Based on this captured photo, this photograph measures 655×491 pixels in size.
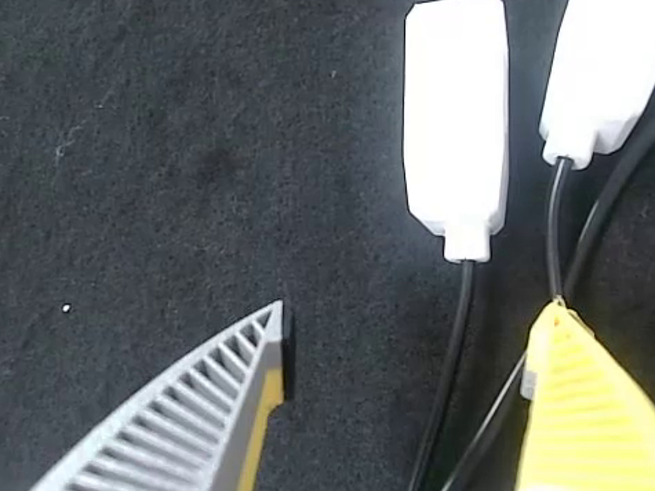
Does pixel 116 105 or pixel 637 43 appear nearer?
pixel 637 43

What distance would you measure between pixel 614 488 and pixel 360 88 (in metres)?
0.119

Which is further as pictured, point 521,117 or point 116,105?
point 116,105

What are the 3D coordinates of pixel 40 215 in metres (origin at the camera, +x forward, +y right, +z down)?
(0.197, -0.090, -0.009)

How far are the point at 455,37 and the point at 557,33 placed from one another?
0.040m

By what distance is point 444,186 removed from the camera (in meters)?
0.134

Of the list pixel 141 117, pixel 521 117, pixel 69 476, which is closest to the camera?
pixel 69 476

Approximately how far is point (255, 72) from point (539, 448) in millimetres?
132

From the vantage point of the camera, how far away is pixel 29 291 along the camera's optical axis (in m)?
0.191

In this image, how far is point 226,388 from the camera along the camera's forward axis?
0.103 m

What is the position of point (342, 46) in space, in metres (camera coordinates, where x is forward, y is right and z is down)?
(0.178, 0.004, -0.057)

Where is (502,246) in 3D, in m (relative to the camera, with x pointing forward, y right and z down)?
(0.152, 0.042, 0.000)

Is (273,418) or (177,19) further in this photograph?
(177,19)

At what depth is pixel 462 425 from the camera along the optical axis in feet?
0.480

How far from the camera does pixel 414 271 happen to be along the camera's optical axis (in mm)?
158

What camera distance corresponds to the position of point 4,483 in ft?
0.586

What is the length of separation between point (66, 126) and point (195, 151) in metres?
0.049

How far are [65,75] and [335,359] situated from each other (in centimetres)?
13.3

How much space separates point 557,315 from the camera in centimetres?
12.6

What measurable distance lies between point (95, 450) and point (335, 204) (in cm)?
9.5

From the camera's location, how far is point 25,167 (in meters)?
0.203

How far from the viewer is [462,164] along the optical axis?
0.437ft

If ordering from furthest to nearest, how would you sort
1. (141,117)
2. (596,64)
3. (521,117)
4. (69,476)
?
1. (141,117)
2. (521,117)
3. (596,64)
4. (69,476)
